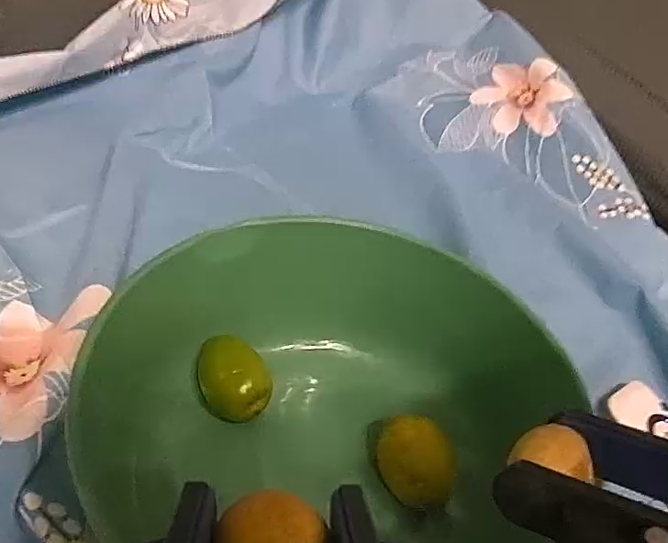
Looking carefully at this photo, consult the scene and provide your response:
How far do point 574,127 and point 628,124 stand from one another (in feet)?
0.352

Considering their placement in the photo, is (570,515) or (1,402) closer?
(570,515)

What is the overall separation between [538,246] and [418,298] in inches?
9.26

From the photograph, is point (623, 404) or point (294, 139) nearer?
point (623, 404)

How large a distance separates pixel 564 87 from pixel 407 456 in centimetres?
49.1

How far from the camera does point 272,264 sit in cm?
27.4

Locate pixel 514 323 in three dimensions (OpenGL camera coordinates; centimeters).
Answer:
(8.6, -2.3, -25.9)

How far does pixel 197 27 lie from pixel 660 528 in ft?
1.796

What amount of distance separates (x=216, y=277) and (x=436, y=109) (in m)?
0.419

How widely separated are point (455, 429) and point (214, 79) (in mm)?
374

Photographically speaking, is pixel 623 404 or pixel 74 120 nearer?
pixel 623 404

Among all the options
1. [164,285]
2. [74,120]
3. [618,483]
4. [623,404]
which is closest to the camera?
[618,483]

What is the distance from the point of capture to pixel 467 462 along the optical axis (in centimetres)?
26.5

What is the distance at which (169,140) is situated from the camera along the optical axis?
422mm

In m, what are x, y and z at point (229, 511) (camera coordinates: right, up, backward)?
(-0.021, -0.048, -0.104)

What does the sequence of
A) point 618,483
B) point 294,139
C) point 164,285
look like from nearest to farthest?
point 618,483, point 164,285, point 294,139

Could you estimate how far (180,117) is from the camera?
442 millimetres

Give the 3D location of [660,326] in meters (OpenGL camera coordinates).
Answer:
(0.257, -0.033, -0.389)

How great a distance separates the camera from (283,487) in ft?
0.801

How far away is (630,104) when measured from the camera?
23.45 inches

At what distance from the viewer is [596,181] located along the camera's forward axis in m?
0.528

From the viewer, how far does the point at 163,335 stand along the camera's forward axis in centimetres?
24.3

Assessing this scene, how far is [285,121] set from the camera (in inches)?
20.93
